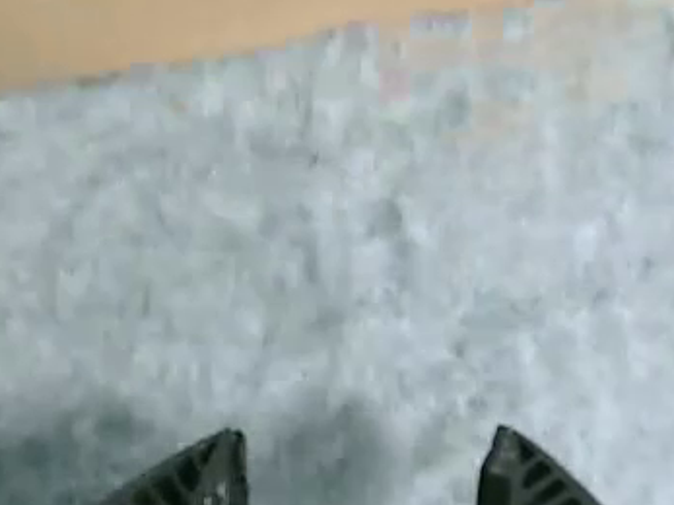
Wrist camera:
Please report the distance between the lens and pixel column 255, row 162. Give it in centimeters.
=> 16.2 cm.
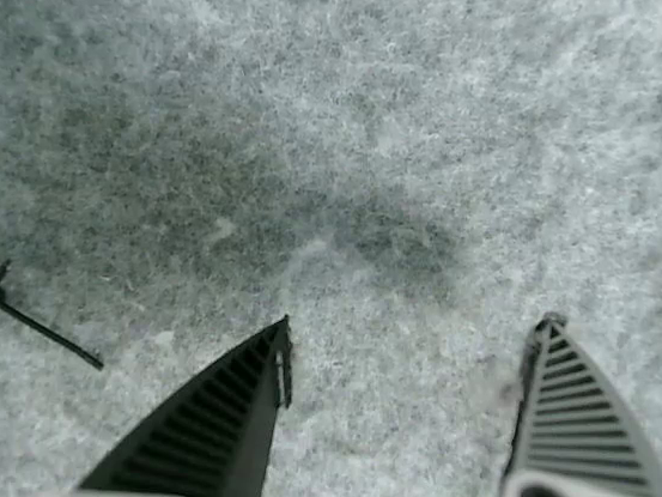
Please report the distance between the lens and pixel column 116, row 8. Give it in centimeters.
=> 15.1 cm.
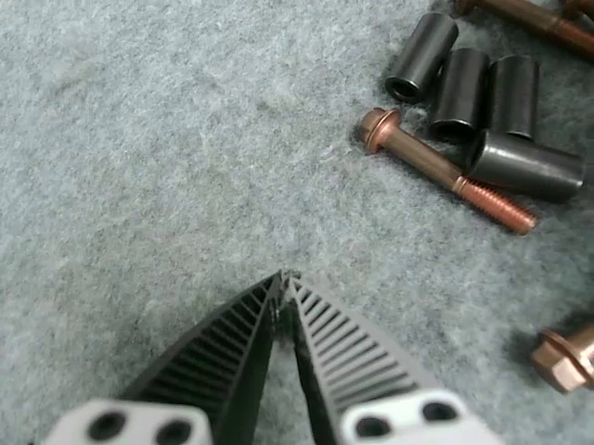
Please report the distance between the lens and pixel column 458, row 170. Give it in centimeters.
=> 15.4 cm.
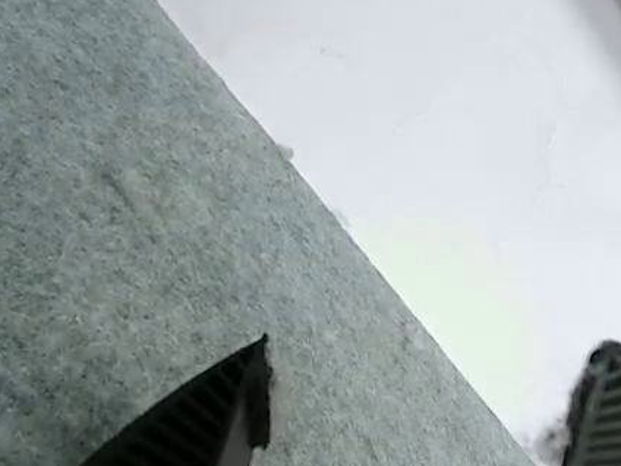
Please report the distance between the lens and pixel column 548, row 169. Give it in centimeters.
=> 43.0 cm.
